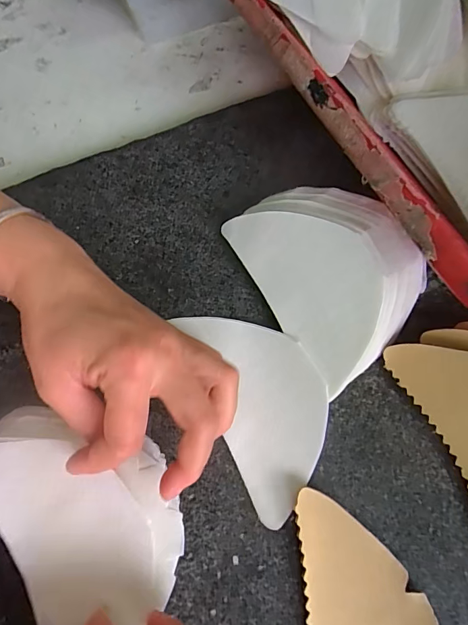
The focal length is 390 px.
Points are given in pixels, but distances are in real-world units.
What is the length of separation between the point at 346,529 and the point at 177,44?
1.526 feet

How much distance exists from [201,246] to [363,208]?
0.409 ft

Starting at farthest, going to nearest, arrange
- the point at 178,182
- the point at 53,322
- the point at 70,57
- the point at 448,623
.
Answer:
the point at 70,57
the point at 178,182
the point at 448,623
the point at 53,322

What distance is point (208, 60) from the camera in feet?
1.347

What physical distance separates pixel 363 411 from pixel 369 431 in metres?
0.013

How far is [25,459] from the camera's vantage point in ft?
0.737

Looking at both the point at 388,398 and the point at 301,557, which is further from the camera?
the point at 388,398

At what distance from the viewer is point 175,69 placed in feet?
1.310

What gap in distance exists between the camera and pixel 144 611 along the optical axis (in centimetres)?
21.4

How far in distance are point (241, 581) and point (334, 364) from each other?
140 millimetres

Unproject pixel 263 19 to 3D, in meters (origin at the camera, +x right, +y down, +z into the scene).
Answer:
(0.023, -0.230, 0.305)

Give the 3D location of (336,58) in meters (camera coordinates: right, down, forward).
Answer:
(0.085, -0.211, 0.324)

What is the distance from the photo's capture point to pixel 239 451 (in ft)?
0.819

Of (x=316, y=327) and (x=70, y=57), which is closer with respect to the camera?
(x=316, y=327)

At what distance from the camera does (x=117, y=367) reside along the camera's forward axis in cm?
18.9

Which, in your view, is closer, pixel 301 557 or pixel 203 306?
pixel 301 557

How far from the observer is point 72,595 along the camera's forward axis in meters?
0.211

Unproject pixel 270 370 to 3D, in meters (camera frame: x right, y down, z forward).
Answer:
(0.025, 0.039, 0.263)

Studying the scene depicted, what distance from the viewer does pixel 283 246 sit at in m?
0.279

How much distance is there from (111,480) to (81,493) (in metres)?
0.018

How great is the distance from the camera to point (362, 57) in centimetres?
32.2

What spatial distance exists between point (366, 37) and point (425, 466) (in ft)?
1.047

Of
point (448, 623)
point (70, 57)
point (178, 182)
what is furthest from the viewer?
point (70, 57)
